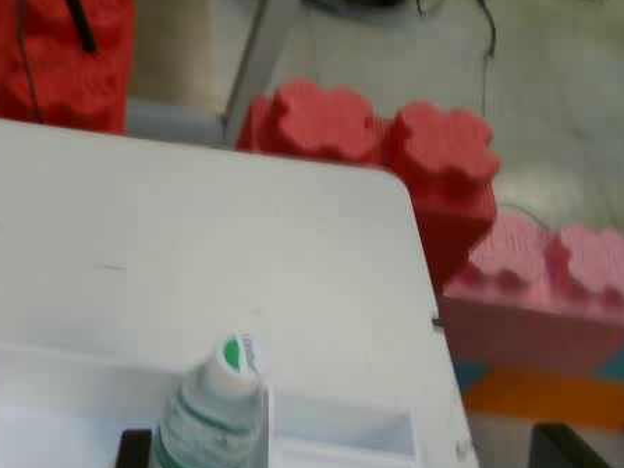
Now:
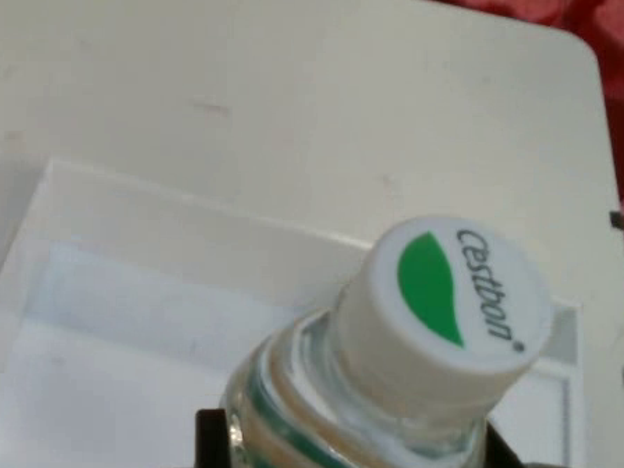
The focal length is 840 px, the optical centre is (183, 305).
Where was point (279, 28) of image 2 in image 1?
[155, 190]
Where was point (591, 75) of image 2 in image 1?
[405, 204]
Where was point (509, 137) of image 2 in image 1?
[347, 264]
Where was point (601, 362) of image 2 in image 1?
[437, 445]
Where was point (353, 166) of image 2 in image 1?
[229, 304]
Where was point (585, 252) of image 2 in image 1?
[416, 355]
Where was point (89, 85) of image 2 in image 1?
[5, 258]
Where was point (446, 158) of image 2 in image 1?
[301, 288]
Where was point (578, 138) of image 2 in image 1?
[401, 259]
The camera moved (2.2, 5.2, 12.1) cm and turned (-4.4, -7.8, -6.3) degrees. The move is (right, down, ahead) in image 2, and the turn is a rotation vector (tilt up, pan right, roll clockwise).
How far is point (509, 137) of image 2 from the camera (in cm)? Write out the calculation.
Same point in image 1: (347, 264)
Lens distortion: small
With the camera's turn undone = (347, 264) rotated by (4.4, 7.8, 6.3) degrees = (478, 222)
Parallax in y = 222 - 137 = 85 px
Pixels from centre = 222 - 305 = -83 px
Depth = (focal length · move down - pixels from centre · move ahead) / parallax = (840 · 5.2 - (-83) · 12.1) / 85 = (4368 - (-1004.3)) / 85 = 5372.3 / 85 = 63.2 cm
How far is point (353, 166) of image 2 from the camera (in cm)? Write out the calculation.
Same point in image 1: (229, 304)
Lens distortion: small
With the camera's turn undone = (229, 304) rotated by (4.4, 7.8, 6.3) degrees = (349, 250)
Parallax in y = 250 - 166 = 84 px
Pixels from centre = 250 - 305 = -55 px
Depth = (focal length · move down - pixels from centre · move ahead) / parallax = (840 · 5.2 - (-55) · 12.1) / 84 = (4368 - (-665.5)) / 84 = 5033.5 / 84 = 59.9 cm
